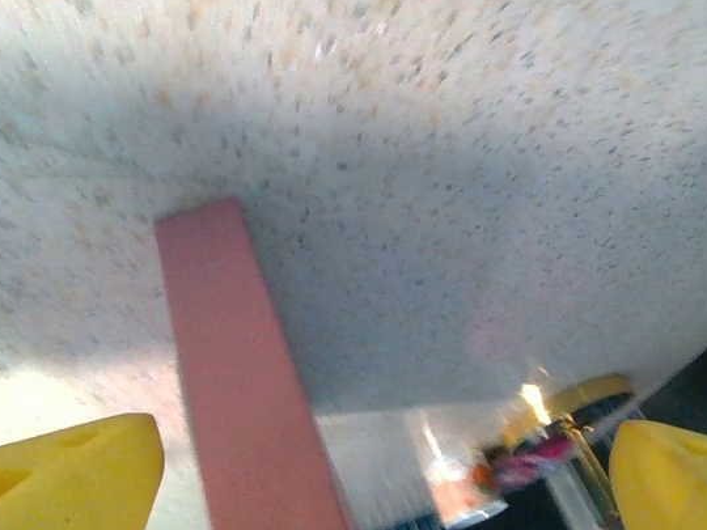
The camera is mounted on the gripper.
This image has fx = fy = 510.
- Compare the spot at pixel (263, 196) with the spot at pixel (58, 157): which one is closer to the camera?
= spot at pixel (58, 157)
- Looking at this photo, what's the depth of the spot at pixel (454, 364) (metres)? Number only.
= 0.356
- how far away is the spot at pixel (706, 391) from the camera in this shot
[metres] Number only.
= 0.599
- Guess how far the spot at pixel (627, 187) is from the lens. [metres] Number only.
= 0.244
